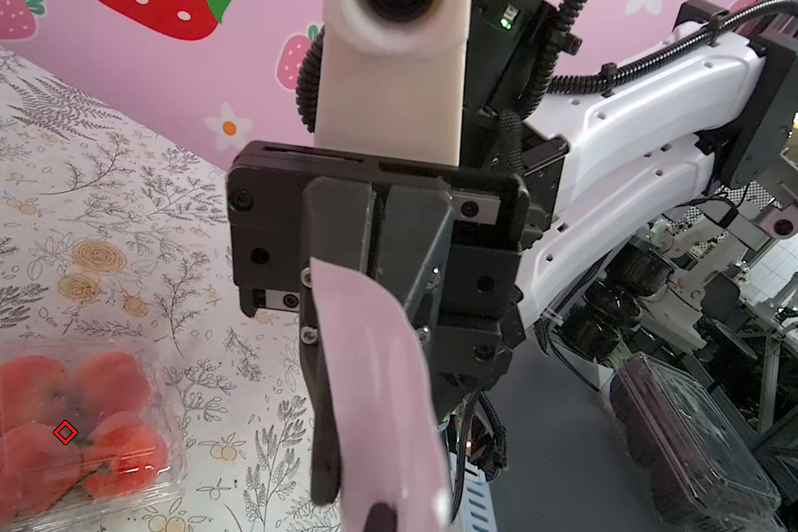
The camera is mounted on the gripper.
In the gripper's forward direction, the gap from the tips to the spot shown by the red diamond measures 0.110 meters.
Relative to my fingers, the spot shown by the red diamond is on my left.
